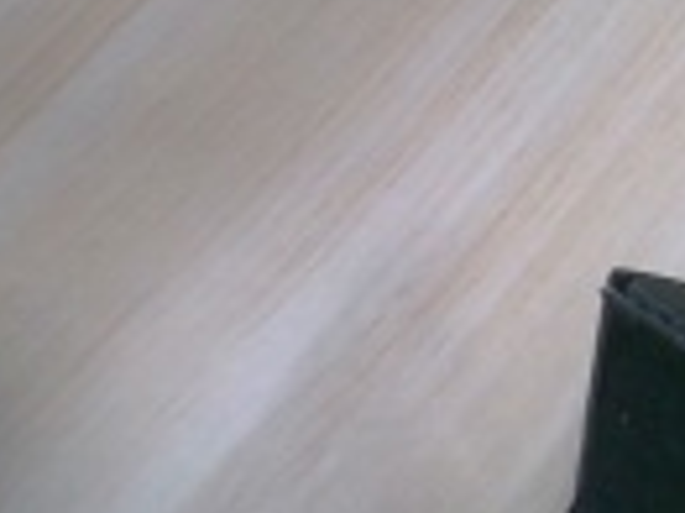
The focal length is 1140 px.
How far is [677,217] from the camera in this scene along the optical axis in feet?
0.468

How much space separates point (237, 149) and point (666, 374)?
61 millimetres

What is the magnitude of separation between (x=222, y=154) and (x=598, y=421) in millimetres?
55

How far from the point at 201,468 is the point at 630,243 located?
0.056 m

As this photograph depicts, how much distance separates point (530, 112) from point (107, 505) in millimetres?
70

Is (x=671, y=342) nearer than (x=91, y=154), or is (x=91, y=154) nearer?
(x=671, y=342)

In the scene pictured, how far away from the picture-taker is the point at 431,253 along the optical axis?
13.5cm

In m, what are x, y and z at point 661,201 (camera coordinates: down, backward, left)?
(-0.006, -0.143, -0.036)

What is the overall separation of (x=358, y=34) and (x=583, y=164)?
3.1cm

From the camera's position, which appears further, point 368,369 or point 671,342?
point 368,369

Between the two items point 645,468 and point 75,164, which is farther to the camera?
point 75,164

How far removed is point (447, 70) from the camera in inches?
5.71

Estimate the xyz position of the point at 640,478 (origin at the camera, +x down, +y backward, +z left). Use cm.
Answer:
(1.7, -9.6, -2.2)

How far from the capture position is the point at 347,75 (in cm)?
14.2

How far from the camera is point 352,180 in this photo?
137mm

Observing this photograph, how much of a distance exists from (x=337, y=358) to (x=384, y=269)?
1.2 cm

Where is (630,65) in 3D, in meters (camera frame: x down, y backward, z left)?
(-0.023, -0.150, -0.034)

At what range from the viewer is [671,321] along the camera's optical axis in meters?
0.092

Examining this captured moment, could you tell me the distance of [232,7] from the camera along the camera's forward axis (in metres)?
0.143

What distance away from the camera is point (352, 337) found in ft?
0.422

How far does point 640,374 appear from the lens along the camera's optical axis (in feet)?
0.309
